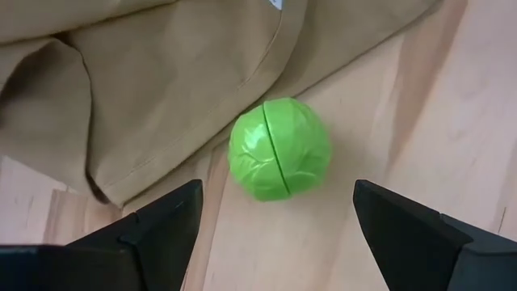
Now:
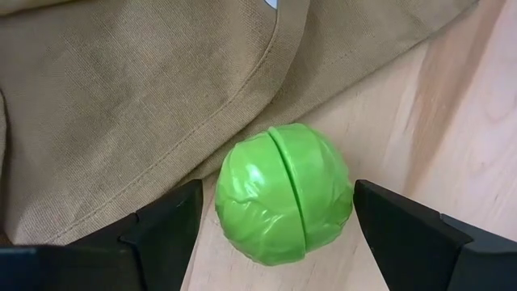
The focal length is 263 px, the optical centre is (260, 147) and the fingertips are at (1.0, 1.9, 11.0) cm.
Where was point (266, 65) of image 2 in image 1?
[274, 51]
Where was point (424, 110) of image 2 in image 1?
[404, 88]
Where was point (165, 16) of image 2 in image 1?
[203, 18]
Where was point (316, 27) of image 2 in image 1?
[312, 23]
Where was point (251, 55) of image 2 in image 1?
[262, 44]
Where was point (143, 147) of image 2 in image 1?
[184, 115]
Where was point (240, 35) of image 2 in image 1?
[255, 29]
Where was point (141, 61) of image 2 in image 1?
[185, 51]
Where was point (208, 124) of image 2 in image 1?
[232, 96]
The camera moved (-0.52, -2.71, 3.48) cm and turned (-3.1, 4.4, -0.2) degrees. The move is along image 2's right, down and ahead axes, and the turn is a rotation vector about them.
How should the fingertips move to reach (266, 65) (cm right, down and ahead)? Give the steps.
In image 1: (274, 51)
Lens distortion: small
With the camera's turn undone = (274, 51) rotated by (3.1, -4.4, 0.2) degrees = (254, 35)
Parallax in y = 35 − 65 = -30 px
Pixels from centre = 35 − 147 = -112 px
Depth = (focal length × move down − pixels from centre × move ahead) / parallax = (263 × (-2.71) − (-112) × 3.48) / (-30) = (-712.73 − (-389.76)) / (-30) = -322.97 / (-30) = 10.8 cm
Right of the camera = (x − centre x) × depth / focal length = (266 − 260) × 10.8 / 263 = 0.2 cm
Down from the camera = (y − centre y) × depth / focal length = (65 − 147) × 10.8 / 263 = -3.4 cm
From the fingertips = (right, down, depth) − fingertips = (0.2, -3.4, 10.8) − (1.0, 1.9, 11.0) = (-0.8, -5.3, -0.2) cm
Is that point where the fingertips would close? no
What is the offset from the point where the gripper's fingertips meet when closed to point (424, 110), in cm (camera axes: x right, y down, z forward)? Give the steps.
In image 1: (404, 88)
Lens distortion: small
With the camera's turn undone = (404, 88) rotated by (3.1, -4.4, 0.2) degrees = (381, 76)
Parallax in x = 381 − 424 = -43 px
Pixels from centre = 381 − 260 = 121 px
Depth = (focal length × move right − pixels from centre × move ahead) / parallax = (263 × (-0.52) − 121 × 3.48) / (-43) = (-136.76 − 421.08) / (-43) = -557.84 / (-43) = 13.0 cm
Right of the camera = (x − centre x) × depth / focal length = (424 − 260) × 13.0 / 263 = 8.1 cm
Down from the camera = (y − centre y) × depth / focal length = (110 − 147) × 13.0 / 263 = -1.8 cm
From the fingertips = (right, down, depth) − fingertips = (8.1, -1.8, 13.0) − (1.0, 1.9, 11.0) = (7.1, -3.7, 2.0) cm
Is that point where the fingertips would close? no
